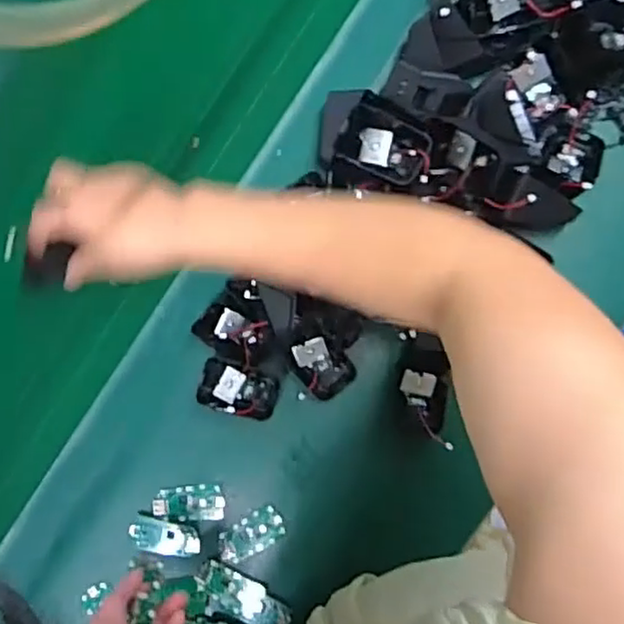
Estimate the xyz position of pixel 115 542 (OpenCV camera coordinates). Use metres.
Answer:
(-0.183, 0.215, 0.601)

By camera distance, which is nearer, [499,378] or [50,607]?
[499,378]

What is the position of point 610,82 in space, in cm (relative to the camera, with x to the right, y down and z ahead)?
(25.1, -19.3, 60.8)

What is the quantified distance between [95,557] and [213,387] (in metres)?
0.198

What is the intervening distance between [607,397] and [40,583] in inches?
20.73

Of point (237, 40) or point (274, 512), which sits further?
point (237, 40)

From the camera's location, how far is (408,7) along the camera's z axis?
628mm

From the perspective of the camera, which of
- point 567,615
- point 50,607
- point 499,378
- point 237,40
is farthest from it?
point 237,40

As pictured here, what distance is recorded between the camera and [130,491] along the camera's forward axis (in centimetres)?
60.8

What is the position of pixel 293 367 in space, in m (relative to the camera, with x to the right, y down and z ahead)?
(-0.017, 0.048, 0.585)

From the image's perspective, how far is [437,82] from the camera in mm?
552

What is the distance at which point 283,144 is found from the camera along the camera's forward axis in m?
0.616

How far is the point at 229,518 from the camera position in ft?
1.961

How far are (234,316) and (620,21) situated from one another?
1.300ft

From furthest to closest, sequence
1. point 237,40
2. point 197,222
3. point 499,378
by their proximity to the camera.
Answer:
point 237,40 → point 197,222 → point 499,378

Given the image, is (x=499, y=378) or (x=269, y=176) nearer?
(x=499, y=378)

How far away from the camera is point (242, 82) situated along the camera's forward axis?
2.117 ft

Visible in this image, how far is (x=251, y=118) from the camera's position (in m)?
0.644

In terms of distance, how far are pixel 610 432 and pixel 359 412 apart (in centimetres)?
37.3

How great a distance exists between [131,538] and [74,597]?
2.92 inches

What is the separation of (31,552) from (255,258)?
374 mm

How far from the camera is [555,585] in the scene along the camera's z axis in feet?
0.739

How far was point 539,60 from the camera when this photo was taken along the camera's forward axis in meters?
0.584
